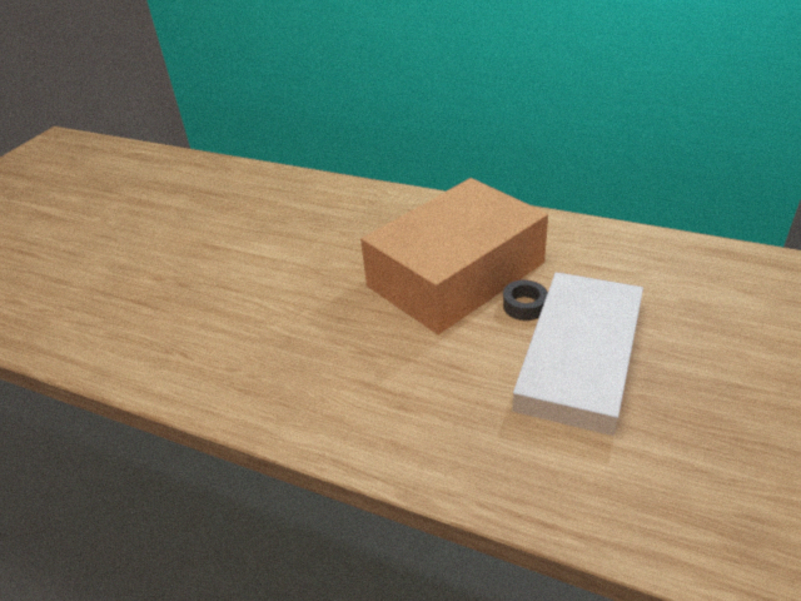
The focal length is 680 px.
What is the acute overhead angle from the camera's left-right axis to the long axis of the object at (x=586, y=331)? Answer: about 68°
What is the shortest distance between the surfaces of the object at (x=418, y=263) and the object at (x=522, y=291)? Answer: about 1.1 cm
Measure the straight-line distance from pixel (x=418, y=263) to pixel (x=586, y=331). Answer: about 18.9 cm
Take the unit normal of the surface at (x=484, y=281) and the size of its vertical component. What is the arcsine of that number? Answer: about 0°
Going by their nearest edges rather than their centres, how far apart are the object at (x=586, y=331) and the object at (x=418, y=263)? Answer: about 4.1 cm
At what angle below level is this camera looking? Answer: about 40°
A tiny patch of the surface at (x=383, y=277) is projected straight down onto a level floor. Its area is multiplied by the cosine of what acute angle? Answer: about 90°
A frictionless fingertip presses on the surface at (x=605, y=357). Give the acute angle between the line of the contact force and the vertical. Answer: about 0°
